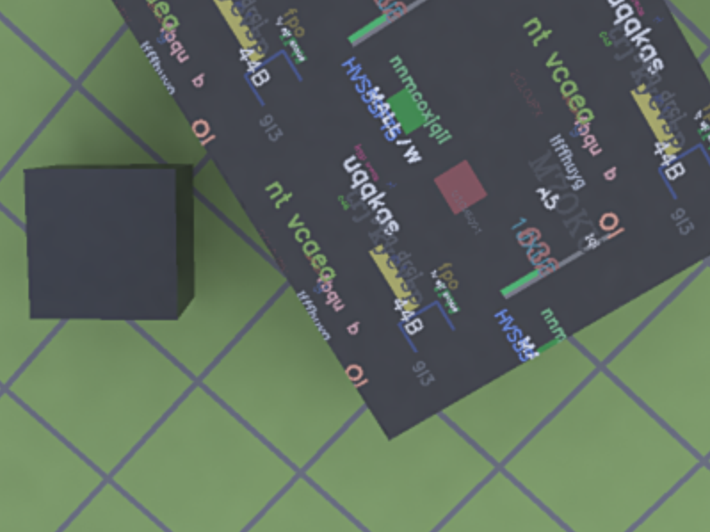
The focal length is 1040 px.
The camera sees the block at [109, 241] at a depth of 0.213 meters.
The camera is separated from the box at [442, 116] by 0.201 meters.
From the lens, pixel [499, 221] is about 0.204 meters away.
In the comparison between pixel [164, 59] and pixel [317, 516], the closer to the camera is pixel [164, 59].
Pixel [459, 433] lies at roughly 0.253 meters from the camera.
